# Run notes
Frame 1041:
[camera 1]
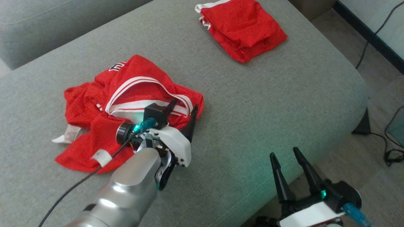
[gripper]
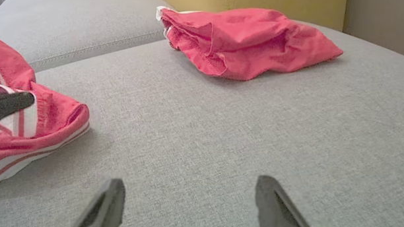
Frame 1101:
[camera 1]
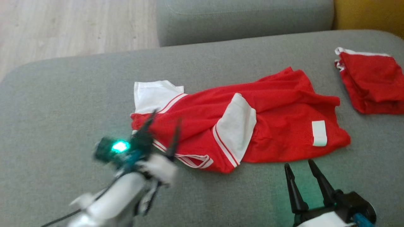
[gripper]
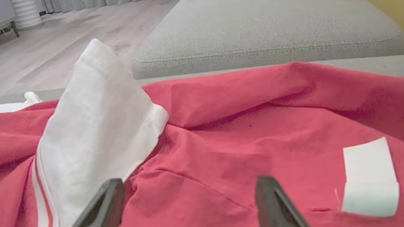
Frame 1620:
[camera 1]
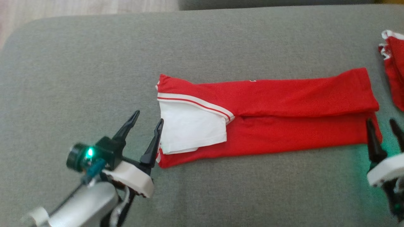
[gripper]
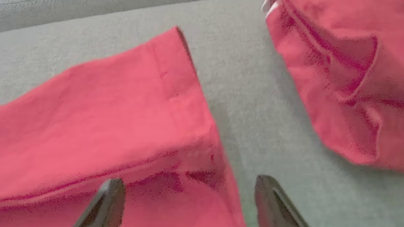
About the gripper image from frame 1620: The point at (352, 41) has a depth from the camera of 14.8 centimeters.
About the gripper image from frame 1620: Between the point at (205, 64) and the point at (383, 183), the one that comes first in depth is the point at (383, 183).
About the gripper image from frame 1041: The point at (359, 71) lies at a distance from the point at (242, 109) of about 14.2 centimeters.
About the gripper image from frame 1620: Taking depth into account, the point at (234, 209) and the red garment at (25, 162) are 10.0 centimeters apart.
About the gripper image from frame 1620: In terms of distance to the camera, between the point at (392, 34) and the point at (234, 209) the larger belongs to the point at (392, 34).
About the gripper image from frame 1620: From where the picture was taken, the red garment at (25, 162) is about 14.9 centimeters away.
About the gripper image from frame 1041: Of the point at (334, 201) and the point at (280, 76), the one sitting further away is the point at (280, 76).
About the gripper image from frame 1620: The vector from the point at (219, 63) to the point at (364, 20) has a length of 9.0 centimeters.
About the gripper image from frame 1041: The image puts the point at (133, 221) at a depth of 20.4 centimeters.
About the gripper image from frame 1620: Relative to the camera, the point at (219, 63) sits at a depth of 23.1 centimeters.
